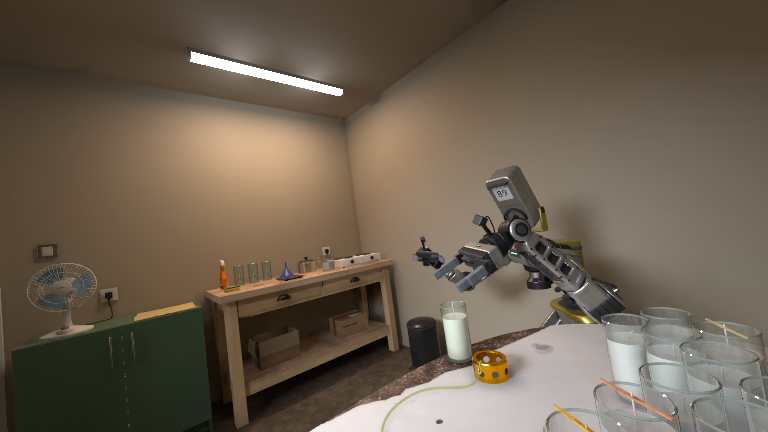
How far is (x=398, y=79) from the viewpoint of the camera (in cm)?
265.0

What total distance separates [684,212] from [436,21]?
5.829ft

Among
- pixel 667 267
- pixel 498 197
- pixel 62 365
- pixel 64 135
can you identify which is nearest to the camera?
pixel 498 197

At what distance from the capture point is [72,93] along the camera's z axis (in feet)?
6.47

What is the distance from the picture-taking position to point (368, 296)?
3.26 metres

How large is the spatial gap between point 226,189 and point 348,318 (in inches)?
61.73

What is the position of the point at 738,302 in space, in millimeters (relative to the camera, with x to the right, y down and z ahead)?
(1492, 364, 1217)

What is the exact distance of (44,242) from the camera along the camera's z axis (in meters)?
1.80

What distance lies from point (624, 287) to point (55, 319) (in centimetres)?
331.2

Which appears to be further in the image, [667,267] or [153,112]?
[153,112]

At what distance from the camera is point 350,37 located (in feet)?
6.59

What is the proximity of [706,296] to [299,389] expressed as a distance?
99.35 inches

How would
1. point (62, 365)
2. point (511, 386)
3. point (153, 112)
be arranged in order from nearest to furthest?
point (511, 386)
point (62, 365)
point (153, 112)

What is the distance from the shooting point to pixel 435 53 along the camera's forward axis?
91.67 inches

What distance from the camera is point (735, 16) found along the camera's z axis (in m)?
1.17

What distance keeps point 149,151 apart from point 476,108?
246.8 cm

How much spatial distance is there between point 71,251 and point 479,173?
2.78 meters

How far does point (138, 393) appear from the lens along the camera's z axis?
167.8cm

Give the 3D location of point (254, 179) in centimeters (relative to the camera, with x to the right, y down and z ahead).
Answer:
(-119.0, -33.6, 265.7)

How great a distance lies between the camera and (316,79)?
8.100 ft

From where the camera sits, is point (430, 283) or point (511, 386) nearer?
point (511, 386)

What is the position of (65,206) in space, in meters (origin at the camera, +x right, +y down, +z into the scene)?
(-2.074, -0.062, 1.882)

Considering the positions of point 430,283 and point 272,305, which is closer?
point 272,305
